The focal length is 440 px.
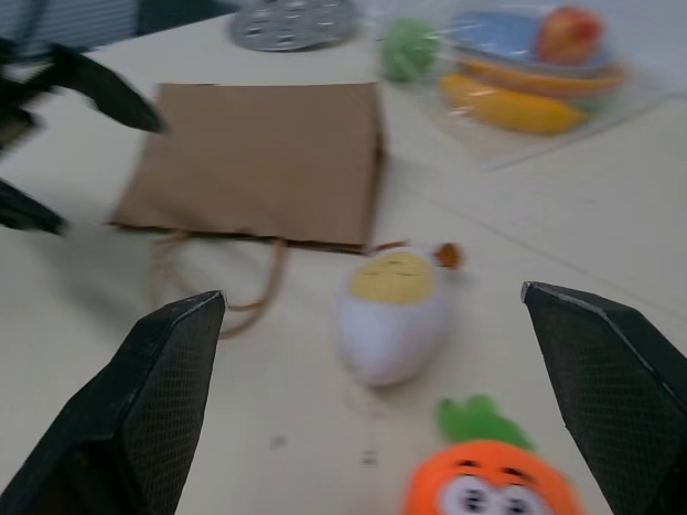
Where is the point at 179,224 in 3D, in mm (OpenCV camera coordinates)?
(-123, -25, 324)

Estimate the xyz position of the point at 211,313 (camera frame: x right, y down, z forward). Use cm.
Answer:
(-2.8, 1.2, 9.1)

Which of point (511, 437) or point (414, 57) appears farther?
point (414, 57)

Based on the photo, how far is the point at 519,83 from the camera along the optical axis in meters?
0.438

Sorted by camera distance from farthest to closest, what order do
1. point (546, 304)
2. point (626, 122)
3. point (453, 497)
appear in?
point (626, 122)
point (453, 497)
point (546, 304)

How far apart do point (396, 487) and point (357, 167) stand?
231 millimetres

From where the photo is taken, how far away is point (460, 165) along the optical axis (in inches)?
15.52

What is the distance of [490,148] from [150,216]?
1.013 feet

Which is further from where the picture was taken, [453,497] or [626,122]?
[626,122]

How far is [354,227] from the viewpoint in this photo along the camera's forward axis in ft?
1.047

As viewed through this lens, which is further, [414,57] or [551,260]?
[414,57]

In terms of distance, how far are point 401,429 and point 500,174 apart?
0.257m

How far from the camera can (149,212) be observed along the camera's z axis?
0.331 meters

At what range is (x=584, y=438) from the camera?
3.17 inches

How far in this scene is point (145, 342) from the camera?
0.230ft

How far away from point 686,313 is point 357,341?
214 mm

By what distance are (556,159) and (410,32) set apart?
232 millimetres

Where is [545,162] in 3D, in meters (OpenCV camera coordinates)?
(0.185, -0.087, 0.400)

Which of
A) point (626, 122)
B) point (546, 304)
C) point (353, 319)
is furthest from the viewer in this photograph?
point (626, 122)

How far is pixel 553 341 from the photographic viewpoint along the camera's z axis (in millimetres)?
91

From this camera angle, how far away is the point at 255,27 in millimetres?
692

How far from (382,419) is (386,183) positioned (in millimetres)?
211

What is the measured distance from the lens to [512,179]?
0.381m
